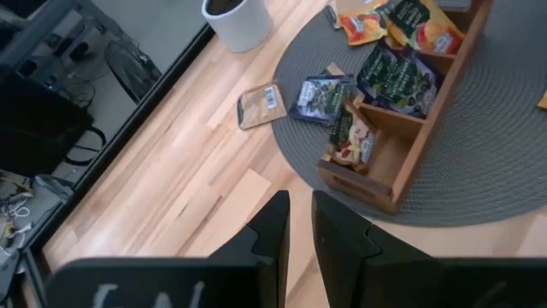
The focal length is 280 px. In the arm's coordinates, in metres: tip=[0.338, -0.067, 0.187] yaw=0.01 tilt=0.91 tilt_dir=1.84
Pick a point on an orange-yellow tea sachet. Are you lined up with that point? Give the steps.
Orange-yellow tea sachet: at (422, 28)
Where the gripper would land if it went straight down: (351, 269)
Offset right in the image: about 0.115 m
Offset up in the image: about 0.230 m
Image right, in the arm's axes = (cos(yaw), sin(yaw)) = (cos(0.01), sin(0.01)) = (1.000, 0.010)
Image up, in the arm's axes = (-sin(yaw), cos(yaw)) = (-0.010, 1.000)
Move = offset right * image right + offset up * image up = 0.115 * (1.000, 0.010) + 0.230 * (-0.010, 1.000) = (0.113, 0.231) m
New position = tip + move = (0.338, -0.067) + (0.113, 0.231) = (0.451, 0.164) m
Length of the move = sqrt(0.113^2 + 0.231^2) = 0.257 m
Lined up (within 0.02 m)? 0.257 >= 0.02, so no
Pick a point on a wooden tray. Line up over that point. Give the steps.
Wooden tray: at (380, 187)
Where the gripper would land if it went straight down: (351, 269)
Offset right in the image: about 0.039 m
Offset up in the image: about 0.053 m
Image right, in the arm's axes = (cos(yaw), sin(yaw)) = (cos(0.01), sin(0.01)) = (1.000, 0.010)
Image up, in the arm's axes = (-sin(yaw), cos(yaw)) = (-0.010, 1.000)
Move = offset right * image right + offset up * image up = 0.039 * (1.000, 0.010) + 0.053 * (-0.010, 1.000) = (0.038, 0.053) m
New position = tip + move = (0.338, -0.067) + (0.038, 0.053) = (0.376, -0.014) m
Length of the move = sqrt(0.038^2 + 0.053^2) = 0.065 m
Lined up to begin with (within 0.02 m)? 0.065 >= 0.02, so no
